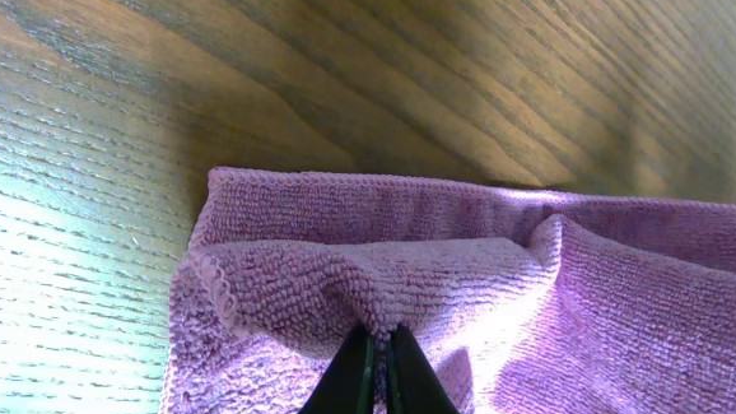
The point at (x=647, y=269) lies at roughly 12.4 centimetres from the camera.
From where the picture was taken, the point at (x=335, y=51) is about 13.3 centimetres away.
The distance from the camera to the point at (x=490, y=42) comes out to 15.9 centimetres.
As the crow flies, the point at (x=490, y=42) to the point at (x=358, y=266) is 11.5 centimetres.
Of the point at (x=358, y=266) and the point at (x=432, y=394), the camera is farther from the point at (x=358, y=266).
The depth of the point at (x=363, y=250) is 10.1 centimetres.
